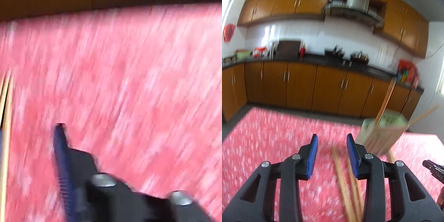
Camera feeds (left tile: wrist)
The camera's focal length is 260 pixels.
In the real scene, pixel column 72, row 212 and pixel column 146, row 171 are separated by 0.150 meters, point to point.
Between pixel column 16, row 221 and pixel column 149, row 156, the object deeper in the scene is pixel column 149, row 156.
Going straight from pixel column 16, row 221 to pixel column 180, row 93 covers 0.206 meters.
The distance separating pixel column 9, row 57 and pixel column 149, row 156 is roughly 0.208 meters.
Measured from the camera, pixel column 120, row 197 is 0.079 meters away.
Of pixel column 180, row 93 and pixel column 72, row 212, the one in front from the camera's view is pixel column 72, row 212.
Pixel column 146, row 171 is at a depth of 0.219 meters.
